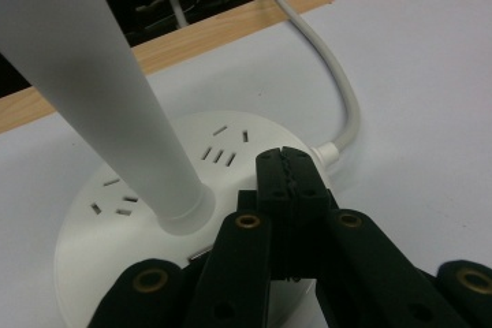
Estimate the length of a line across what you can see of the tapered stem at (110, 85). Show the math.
Physical size ≈ 2.2 cm
Endpoints: (70, 124), (136, 61)
Apparent size = sqrt((136 - 70)^2 + (124 - 61)^2) = 91 px
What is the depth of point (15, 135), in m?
0.224
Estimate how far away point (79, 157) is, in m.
0.197
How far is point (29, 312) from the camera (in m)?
0.140
